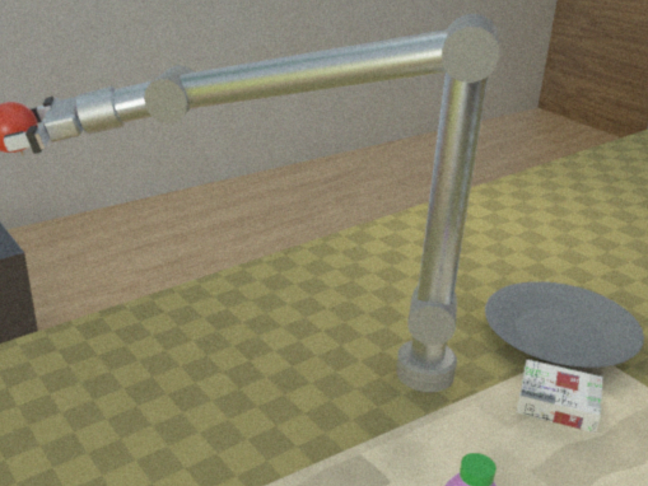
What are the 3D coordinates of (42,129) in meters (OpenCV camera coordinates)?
(-0.340, -0.138, 0.891)

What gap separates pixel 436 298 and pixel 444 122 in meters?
0.214

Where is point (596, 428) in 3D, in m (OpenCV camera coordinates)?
(0.311, 0.213, 0.909)

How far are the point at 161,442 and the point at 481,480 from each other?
0.373 metres

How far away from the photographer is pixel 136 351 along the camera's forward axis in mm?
1004

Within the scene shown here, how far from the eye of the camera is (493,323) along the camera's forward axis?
1.063 metres

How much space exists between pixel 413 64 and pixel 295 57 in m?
0.135

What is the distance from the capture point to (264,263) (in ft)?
4.012

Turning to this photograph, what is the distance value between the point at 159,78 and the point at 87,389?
0.397 m

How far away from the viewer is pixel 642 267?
126.2 centimetres

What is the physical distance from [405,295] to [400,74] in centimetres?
43.6

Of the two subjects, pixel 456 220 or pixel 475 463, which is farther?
pixel 456 220

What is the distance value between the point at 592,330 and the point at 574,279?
0.479 feet

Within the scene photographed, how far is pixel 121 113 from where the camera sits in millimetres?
910

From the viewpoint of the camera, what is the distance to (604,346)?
1058 millimetres

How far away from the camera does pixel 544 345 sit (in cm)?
105.4

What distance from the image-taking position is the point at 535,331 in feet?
3.552

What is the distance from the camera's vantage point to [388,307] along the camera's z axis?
1.128 metres

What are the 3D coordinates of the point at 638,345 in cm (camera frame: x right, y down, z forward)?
(40.7, 13.3, 103.3)
